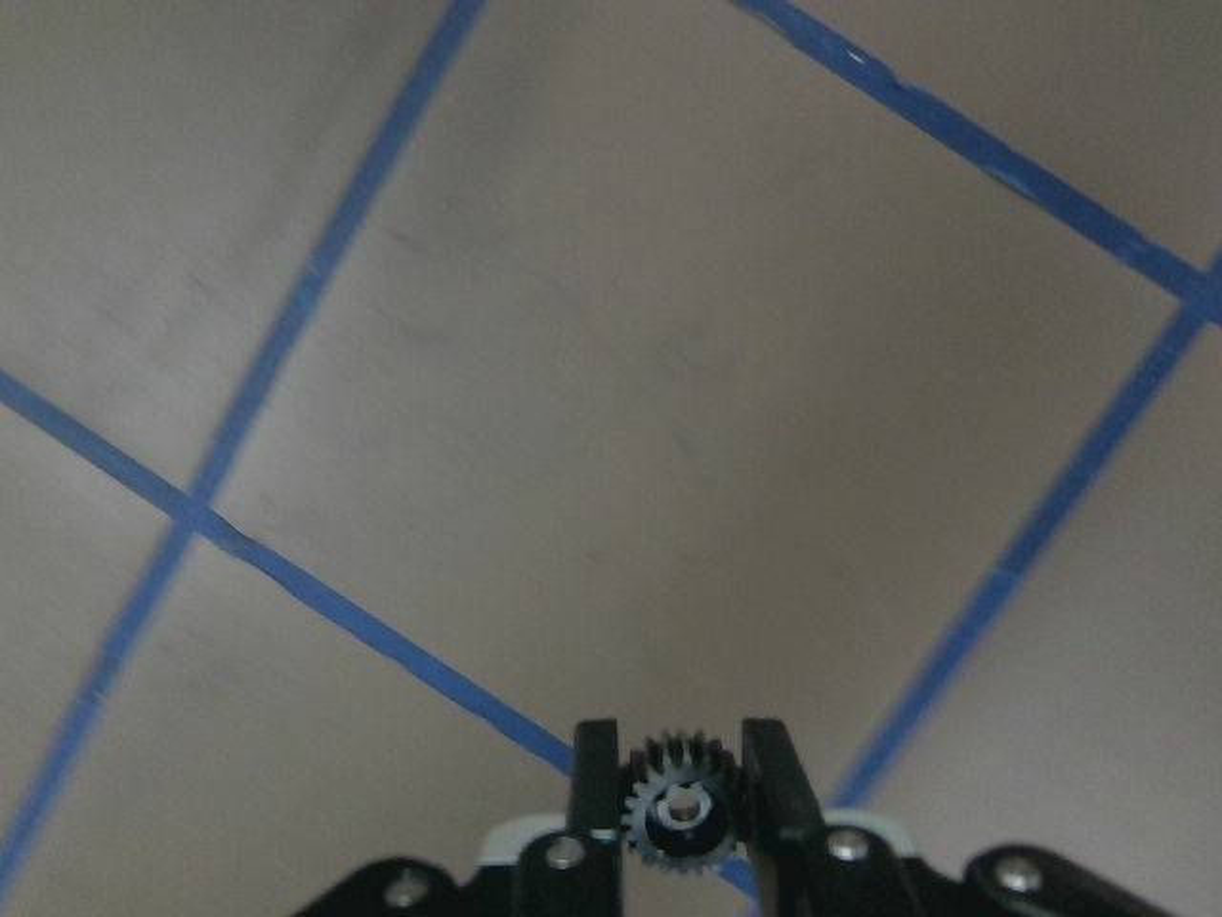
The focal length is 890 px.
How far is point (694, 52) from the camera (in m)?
0.270
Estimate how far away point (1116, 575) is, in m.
0.279
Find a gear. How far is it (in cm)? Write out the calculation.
Pixel: (680, 807)
Edges: (678, 869), (682, 734)
Apparent size = sqrt((682 - 678)**2 + (869 - 734)**2) = 135 px
Real size ~ 2.1 cm
Depth = focal length * real size / apparent size = 890 * 2.1 / 135 = 13.8 cm
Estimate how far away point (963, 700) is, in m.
0.289
